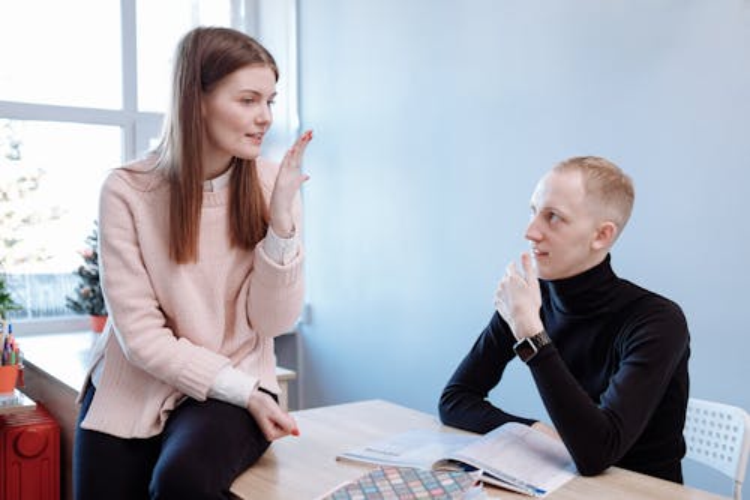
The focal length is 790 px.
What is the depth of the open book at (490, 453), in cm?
129.1
